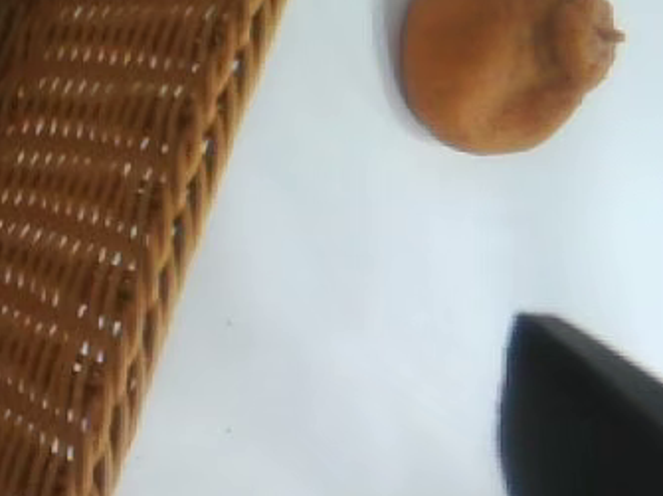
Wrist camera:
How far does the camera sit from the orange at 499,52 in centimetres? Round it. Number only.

40

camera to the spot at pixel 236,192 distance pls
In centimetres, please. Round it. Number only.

38

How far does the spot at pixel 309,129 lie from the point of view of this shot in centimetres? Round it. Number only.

40

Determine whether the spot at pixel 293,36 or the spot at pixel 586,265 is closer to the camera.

spot at pixel 293,36

